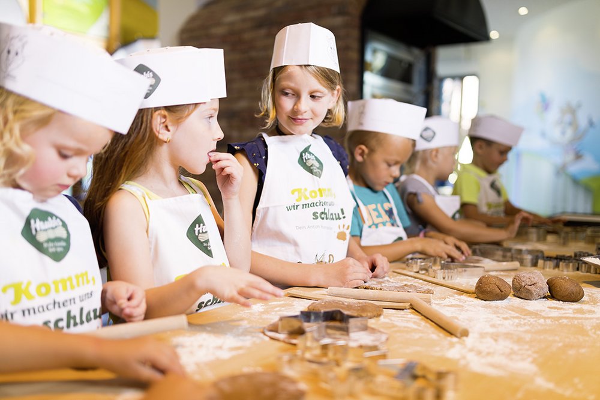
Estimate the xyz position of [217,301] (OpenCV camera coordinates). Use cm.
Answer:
(-22, 27, 143)

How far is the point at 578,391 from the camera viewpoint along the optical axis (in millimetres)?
804

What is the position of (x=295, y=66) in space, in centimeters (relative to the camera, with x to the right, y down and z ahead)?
(-1, -44, 175)

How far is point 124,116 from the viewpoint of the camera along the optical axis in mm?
1044

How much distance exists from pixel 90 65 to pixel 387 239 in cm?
162

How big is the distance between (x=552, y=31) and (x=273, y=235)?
6907 mm

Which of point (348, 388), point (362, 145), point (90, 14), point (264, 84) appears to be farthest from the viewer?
point (90, 14)

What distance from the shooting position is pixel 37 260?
1.01 meters

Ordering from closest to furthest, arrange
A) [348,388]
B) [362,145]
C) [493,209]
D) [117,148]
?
[348,388] < [117,148] < [362,145] < [493,209]

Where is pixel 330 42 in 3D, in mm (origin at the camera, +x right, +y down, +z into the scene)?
(104, -540, 1850)

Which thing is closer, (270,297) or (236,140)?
(270,297)

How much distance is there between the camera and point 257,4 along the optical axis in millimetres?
5566

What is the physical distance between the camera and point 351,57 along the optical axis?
4695 mm

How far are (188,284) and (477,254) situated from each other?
1.56m

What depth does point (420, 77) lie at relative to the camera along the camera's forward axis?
18.9 ft

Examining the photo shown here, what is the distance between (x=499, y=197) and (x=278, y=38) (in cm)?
234

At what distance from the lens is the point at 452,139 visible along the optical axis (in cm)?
305

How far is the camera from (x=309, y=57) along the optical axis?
1.74 metres

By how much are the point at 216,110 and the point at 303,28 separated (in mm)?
501

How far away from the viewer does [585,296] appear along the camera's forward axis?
1468 millimetres

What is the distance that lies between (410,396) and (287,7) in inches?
196

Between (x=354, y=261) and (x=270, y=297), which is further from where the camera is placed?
(x=354, y=261)

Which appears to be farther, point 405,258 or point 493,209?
point 493,209
